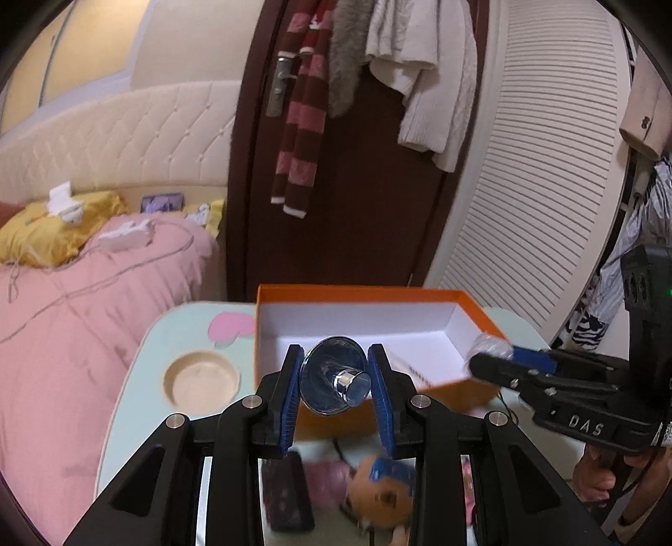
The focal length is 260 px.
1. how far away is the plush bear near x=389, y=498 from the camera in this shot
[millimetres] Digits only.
118
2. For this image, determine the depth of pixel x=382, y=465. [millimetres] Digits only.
140
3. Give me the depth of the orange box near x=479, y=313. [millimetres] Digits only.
262
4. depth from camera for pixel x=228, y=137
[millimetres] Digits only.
624
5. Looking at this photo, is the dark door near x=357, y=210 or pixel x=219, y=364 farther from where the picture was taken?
dark door near x=357, y=210
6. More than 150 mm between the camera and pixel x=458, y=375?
yes
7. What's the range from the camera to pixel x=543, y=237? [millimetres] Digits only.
531
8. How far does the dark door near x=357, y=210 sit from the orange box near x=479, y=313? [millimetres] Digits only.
648
